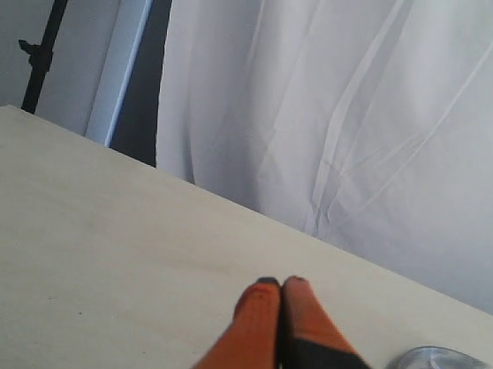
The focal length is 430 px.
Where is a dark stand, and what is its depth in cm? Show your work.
Location: (41, 52)
Endpoints: (22, 49), (51, 57)
Size in the image = √((51 − 22)² + (57 − 49)²) = 30 px
Real size ≈ 5.7 cm
Distance = focal length × real size / size in the image = 430 × 5.7 / 30 = 81.7 cm
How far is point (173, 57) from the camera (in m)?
0.824
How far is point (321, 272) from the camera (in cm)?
63.5
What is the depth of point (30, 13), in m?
0.925
